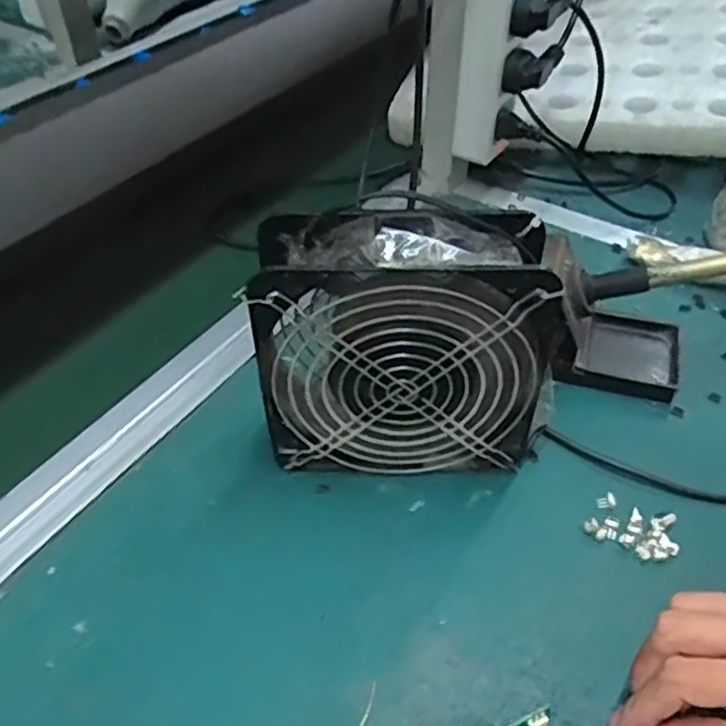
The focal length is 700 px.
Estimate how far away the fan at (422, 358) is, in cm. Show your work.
Edges: (251, 330), (562, 330)
Real span ≈ 17.2 cm
Apparent span = 562 - 251 = 311 px
Distance = focal length * real span / apparent span = 700 * 17.2 / 311 = 38.7 cm
